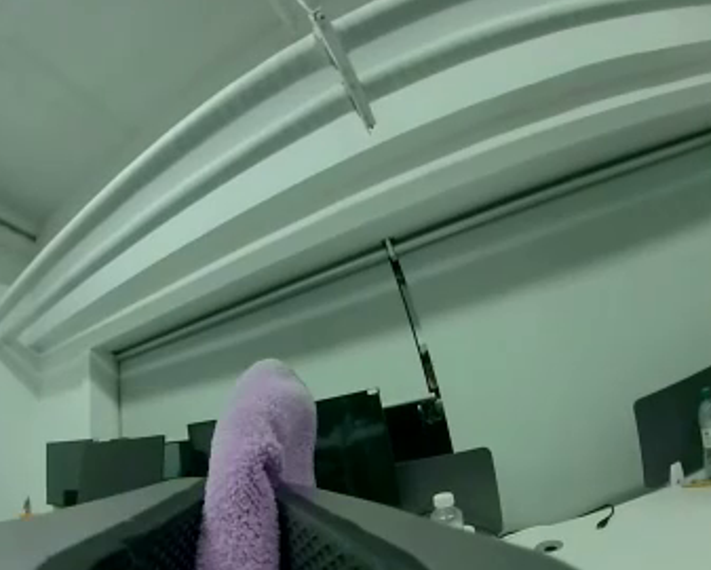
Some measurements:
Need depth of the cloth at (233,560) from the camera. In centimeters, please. About 6.8 cm
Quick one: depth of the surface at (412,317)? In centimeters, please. About 130.2 cm
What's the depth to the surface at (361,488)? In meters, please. About 0.750 m
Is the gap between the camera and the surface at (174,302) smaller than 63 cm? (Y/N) N
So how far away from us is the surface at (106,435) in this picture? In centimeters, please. About 140.6 cm
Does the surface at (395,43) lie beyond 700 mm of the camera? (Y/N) Y
